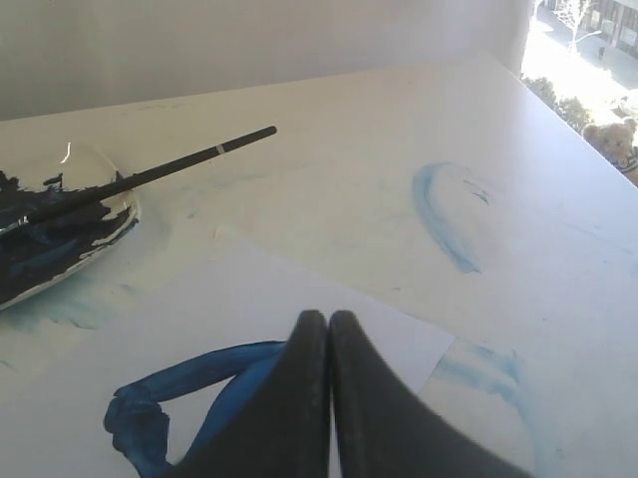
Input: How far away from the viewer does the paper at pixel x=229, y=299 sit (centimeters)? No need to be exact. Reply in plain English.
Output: The camera sees the paper at pixel x=229, y=299 at a depth of 36 cm.
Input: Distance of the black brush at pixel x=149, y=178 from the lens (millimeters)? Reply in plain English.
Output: Seen from the camera, the black brush at pixel x=149, y=178 lies at a depth of 468 mm.
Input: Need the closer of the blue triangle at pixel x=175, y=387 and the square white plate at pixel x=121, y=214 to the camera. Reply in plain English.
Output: The nearer to the camera, of the blue triangle at pixel x=175, y=387 and the square white plate at pixel x=121, y=214, is the blue triangle.
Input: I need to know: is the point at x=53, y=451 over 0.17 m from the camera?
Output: yes
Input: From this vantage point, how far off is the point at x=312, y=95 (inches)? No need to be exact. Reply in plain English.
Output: The point at x=312, y=95 lies at roughly 26 in from the camera.
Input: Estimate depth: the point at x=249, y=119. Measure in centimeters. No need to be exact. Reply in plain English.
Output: The point at x=249, y=119 is at a depth of 62 cm.
